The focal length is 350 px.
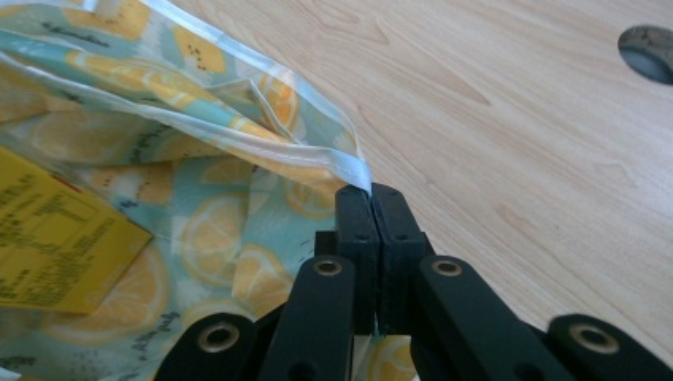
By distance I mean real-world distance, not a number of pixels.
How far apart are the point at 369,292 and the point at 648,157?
197 millimetres

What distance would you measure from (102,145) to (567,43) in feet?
0.904

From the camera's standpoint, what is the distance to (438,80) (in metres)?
0.203

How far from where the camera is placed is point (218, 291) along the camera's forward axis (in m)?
0.147

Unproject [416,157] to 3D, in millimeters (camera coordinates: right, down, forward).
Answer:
(42, -17, 182)

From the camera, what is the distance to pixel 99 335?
142 millimetres

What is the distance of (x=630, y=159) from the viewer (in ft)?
0.606

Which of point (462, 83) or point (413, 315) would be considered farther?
point (462, 83)

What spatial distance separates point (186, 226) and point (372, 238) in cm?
11.3

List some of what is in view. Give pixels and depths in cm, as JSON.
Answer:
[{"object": "yellow box", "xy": [54, 245], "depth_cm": 11.4}, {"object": "bag", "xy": [221, 215], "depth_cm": 16.6}]

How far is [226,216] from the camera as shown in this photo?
16.5 cm

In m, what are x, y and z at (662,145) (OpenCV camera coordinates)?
(0.180, -0.025, 0.189)

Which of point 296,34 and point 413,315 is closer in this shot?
point 413,315

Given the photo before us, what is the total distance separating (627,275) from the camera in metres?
0.160

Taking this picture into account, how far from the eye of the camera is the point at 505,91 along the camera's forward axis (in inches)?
7.92

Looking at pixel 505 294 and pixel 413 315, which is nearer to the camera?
pixel 413 315

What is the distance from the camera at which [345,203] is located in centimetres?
9.9

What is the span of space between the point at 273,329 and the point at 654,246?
7.66 inches
